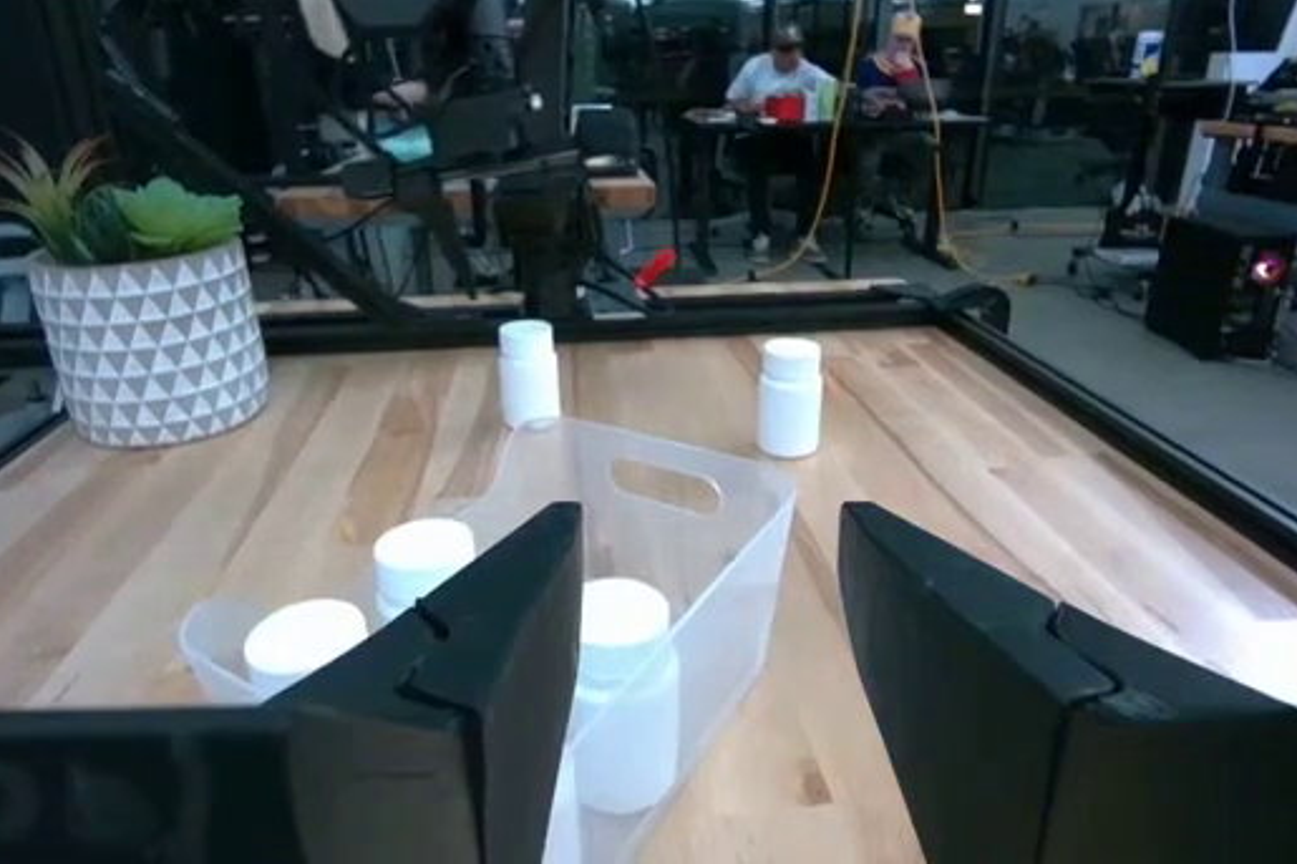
Prompt: What are the coordinates, in cm, of the bottle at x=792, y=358 in a camera-centered frame with axes x forward, y left, z up?
Response: 50.8, -8.7, 3.3

